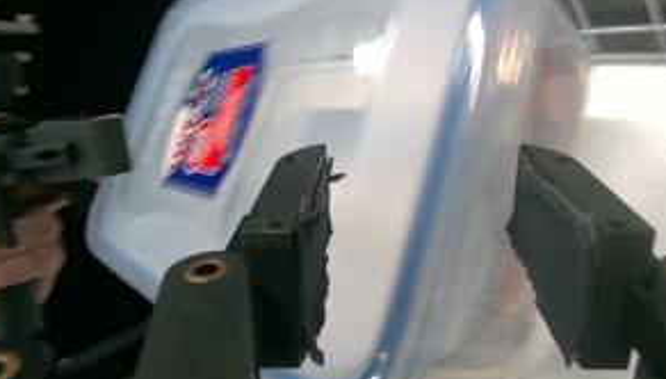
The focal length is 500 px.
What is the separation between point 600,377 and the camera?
292 millimetres

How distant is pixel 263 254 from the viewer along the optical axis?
64 millimetres

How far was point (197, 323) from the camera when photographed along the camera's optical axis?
52mm

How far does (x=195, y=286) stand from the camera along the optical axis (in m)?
0.057

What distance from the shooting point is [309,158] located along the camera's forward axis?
8.3 centimetres

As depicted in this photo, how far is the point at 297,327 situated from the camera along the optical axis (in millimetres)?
68

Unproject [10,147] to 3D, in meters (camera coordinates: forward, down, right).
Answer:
(0.207, -0.017, -0.127)

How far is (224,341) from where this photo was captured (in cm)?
4.9

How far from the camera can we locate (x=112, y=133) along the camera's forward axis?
0.223m

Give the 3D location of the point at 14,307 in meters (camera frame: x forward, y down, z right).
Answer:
(0.267, 0.058, -0.159)

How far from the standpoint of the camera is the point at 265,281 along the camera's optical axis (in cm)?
6.5

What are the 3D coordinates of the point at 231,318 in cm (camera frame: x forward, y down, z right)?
(5.2, 1.3, -1.0)
